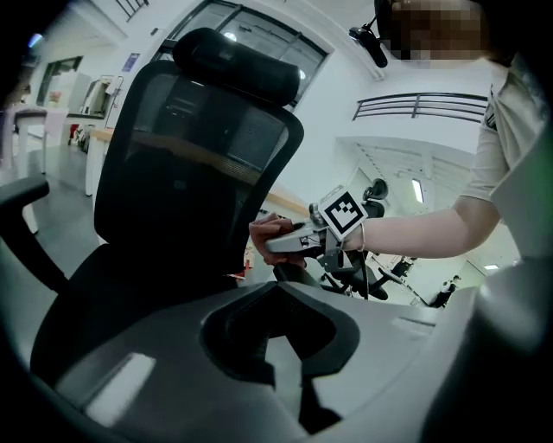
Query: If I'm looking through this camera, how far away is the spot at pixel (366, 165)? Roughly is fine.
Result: 327 cm
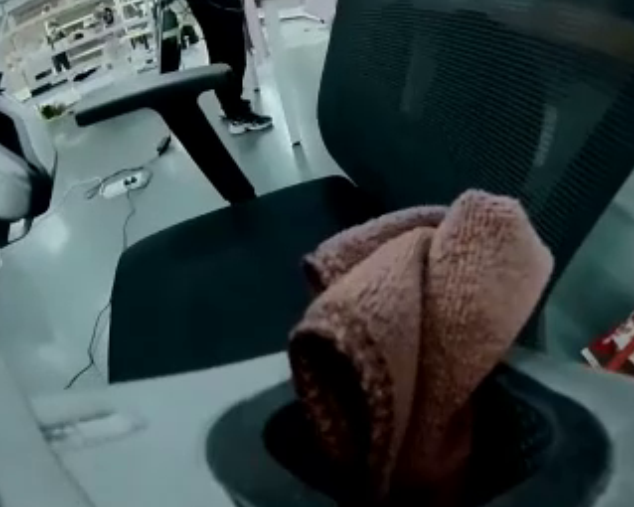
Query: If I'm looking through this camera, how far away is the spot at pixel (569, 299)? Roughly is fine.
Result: 71 cm
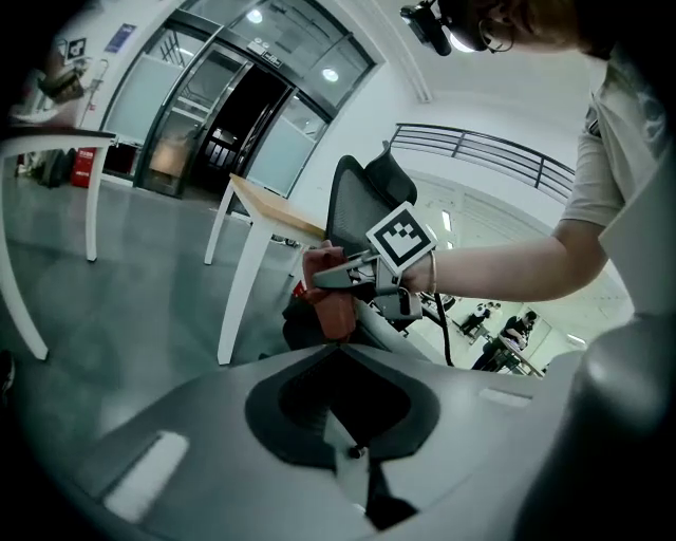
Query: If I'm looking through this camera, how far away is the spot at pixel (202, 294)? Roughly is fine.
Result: 84 cm
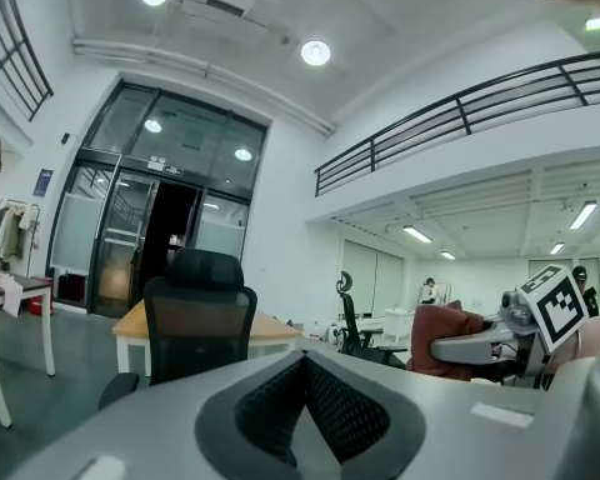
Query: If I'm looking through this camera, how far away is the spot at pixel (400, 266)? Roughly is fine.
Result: 583 cm
